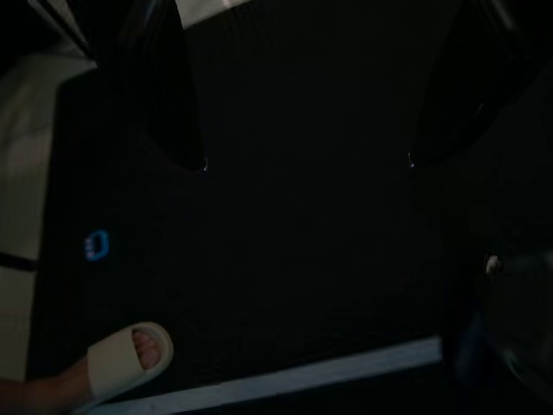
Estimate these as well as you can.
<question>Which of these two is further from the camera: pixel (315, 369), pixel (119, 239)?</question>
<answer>pixel (119, 239)</answer>
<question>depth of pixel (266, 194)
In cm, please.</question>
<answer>approx. 48 cm</answer>
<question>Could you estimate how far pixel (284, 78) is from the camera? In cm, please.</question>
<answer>approx. 53 cm</answer>
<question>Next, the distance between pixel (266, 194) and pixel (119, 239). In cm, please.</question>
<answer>approx. 25 cm</answer>
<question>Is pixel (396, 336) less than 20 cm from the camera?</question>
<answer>no</answer>
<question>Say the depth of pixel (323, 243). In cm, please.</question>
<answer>approx. 43 cm</answer>
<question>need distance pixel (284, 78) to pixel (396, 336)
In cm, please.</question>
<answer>approx. 40 cm</answer>
